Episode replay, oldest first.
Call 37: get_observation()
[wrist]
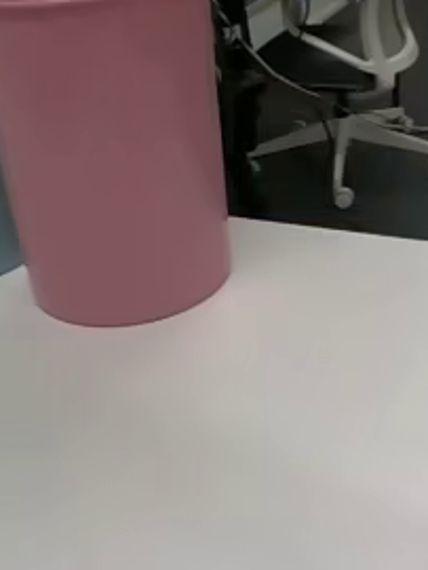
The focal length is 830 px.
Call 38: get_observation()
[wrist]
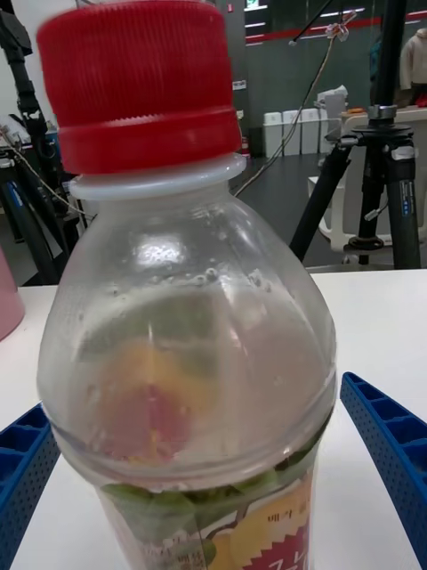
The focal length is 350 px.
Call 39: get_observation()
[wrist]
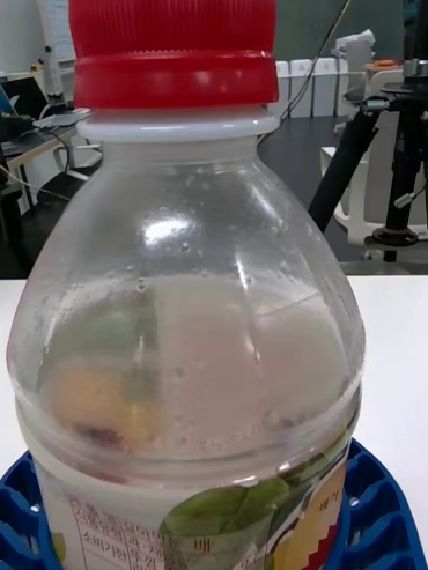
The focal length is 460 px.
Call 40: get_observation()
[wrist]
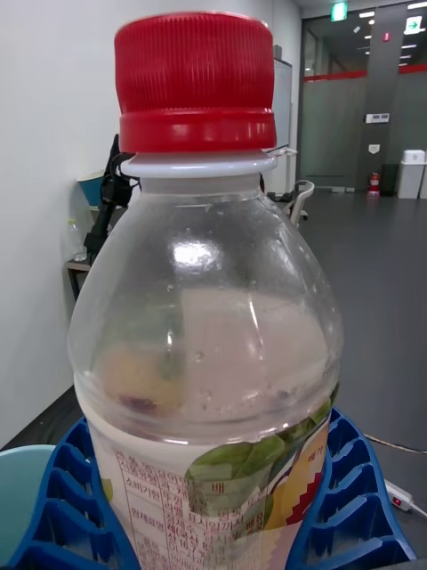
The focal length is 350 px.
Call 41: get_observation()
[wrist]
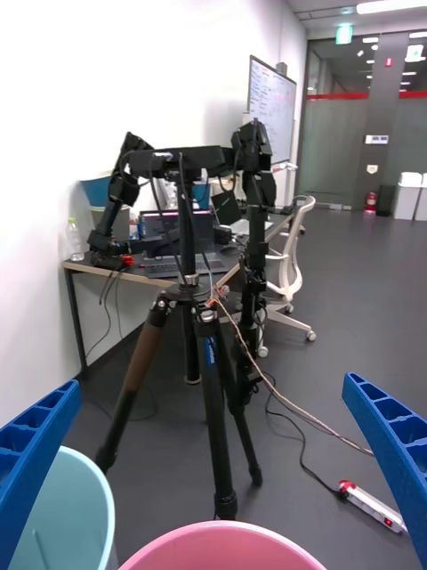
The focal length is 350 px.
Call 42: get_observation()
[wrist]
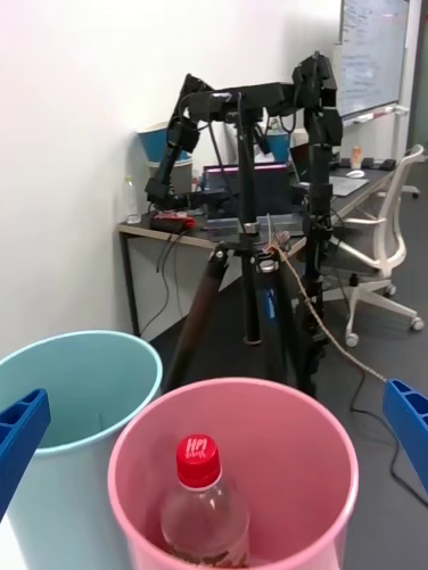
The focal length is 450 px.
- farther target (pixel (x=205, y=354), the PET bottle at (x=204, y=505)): pixel (x=205, y=354)
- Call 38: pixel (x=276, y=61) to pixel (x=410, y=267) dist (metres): 6.461
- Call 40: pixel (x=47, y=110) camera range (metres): 1.523
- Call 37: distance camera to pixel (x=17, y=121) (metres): 0.502
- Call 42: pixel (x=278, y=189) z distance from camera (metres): 1.837
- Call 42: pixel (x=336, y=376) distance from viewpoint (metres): 2.024
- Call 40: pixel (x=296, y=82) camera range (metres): 5.560
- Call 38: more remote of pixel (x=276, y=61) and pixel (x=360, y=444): pixel (x=276, y=61)
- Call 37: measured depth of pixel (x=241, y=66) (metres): 1.148
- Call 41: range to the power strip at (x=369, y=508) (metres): 1.244
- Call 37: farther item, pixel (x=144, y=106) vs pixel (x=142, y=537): pixel (x=144, y=106)
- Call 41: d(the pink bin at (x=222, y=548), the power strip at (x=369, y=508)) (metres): 1.318
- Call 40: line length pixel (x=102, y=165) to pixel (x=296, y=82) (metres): 4.937
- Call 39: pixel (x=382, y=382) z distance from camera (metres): 0.292
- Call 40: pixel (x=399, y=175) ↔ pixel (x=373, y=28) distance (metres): 2.169
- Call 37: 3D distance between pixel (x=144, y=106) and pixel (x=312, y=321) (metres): 0.179
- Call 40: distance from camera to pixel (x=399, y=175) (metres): 5.665
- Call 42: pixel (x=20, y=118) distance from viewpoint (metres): 1.482
